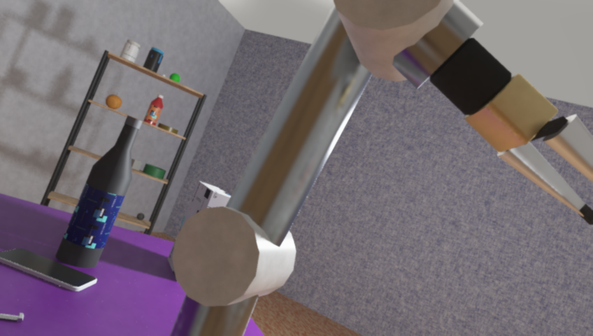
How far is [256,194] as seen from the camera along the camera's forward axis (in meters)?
0.461

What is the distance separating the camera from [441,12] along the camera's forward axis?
0.348 meters

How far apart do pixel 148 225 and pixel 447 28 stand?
215.9 cm

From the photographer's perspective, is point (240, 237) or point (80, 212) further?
point (80, 212)

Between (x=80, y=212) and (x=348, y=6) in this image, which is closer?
(x=348, y=6)

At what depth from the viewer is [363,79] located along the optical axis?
476mm

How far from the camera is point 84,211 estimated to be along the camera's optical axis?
78.1 cm

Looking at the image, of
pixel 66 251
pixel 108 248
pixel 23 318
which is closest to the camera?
pixel 23 318

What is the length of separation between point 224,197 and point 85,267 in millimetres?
307

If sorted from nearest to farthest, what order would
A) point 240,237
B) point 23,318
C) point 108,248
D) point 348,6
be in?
point 348,6 < point 240,237 < point 23,318 < point 108,248

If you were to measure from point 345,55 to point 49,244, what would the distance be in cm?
72.9

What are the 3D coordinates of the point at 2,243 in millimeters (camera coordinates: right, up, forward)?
(-536, -137, 756)

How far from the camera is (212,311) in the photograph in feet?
1.494

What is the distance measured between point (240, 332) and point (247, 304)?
1.42 inches

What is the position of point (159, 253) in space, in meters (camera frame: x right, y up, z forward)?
(-0.360, -0.224, 1.091)

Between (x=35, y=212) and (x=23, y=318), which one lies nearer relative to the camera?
(x=23, y=318)

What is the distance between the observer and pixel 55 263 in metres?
0.737

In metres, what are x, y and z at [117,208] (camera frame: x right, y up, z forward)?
(-0.352, -0.080, 0.815)

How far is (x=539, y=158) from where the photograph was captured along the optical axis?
0.415 metres

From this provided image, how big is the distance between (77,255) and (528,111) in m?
0.773

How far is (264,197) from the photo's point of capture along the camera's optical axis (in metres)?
0.458

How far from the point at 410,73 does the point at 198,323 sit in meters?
0.343

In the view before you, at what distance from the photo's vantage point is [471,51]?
37.0 centimetres
